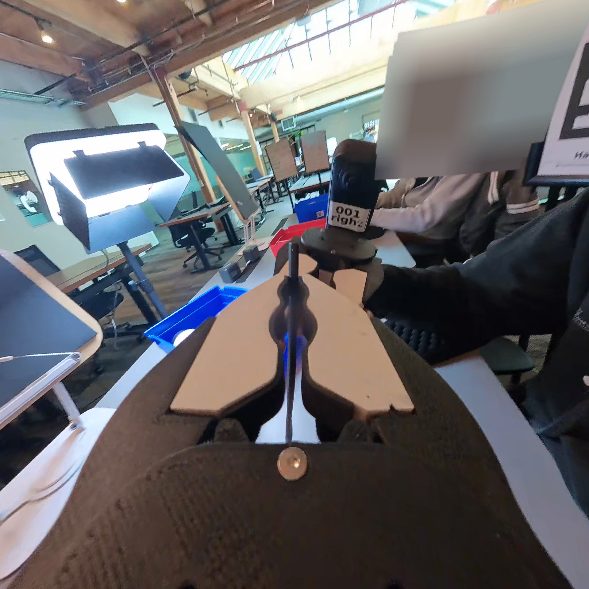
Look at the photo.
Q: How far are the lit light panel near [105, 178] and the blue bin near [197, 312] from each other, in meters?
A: I get 0.338 m.
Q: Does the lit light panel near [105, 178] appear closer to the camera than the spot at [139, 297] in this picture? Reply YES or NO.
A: YES
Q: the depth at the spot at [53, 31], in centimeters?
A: I'd estimate 342.3 cm.
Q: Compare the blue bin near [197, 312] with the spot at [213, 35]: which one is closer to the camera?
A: The blue bin near [197, 312], it seems.
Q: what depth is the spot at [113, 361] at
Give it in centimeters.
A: Close to 205.8 cm.
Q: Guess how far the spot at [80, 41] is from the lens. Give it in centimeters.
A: I'd estimate 372.7 cm.
